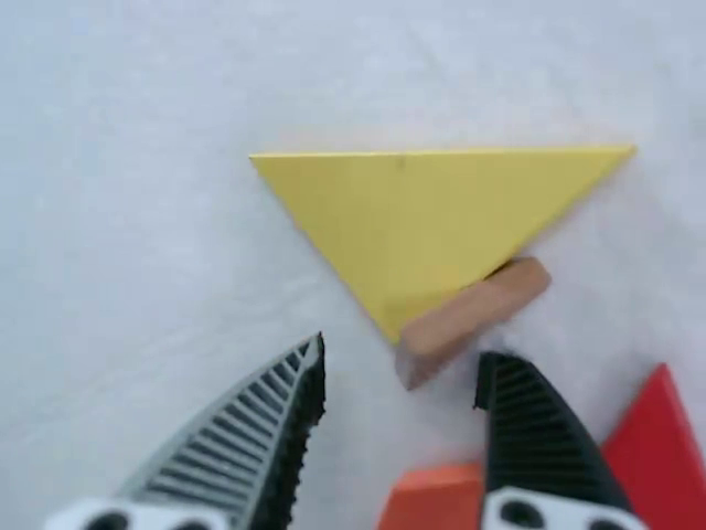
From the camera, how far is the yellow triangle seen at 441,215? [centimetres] 11.4 centimetres
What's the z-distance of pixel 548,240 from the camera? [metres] 0.108 metres
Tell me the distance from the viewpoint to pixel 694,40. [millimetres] 88 millimetres
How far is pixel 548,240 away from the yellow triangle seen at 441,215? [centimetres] 2.4 centimetres
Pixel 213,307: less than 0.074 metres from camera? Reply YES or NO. NO
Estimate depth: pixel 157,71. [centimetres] 16.0 centimetres
